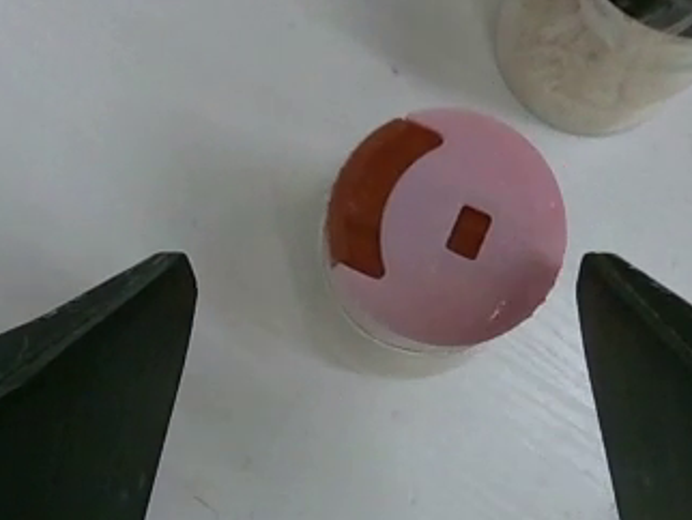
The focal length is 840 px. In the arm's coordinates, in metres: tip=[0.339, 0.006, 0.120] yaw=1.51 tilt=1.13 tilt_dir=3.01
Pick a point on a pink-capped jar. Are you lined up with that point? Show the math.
Pink-capped jar: pixel (448, 230)
Spot straight below the gripper: (378, 277)
Error right in the picture ~ 0.012 m
Error up in the picture ~ 0.009 m
Picture right, in the arm's axes = (cos(yaw), sin(yaw)) = (cos(1.51), sin(1.51)) = (0.061, 0.998)
Picture up, in the arm's axes = (-sin(yaw), cos(yaw)) = (-0.998, 0.061)
Move = error right * picture right + error up * picture up = 0.012 * (0.061, 0.998) + 0.009 * (-0.998, 0.061) = (-0.008, 0.013) m
New position = tip + move = (0.339, 0.006) + (-0.008, 0.013) = (0.331, 0.019) m
Distance to move = sqrt((-0.008)**2 + 0.013**2) = 0.015 m
Lined up (within 0.02 m)? 0.015 < 0.02, so yes
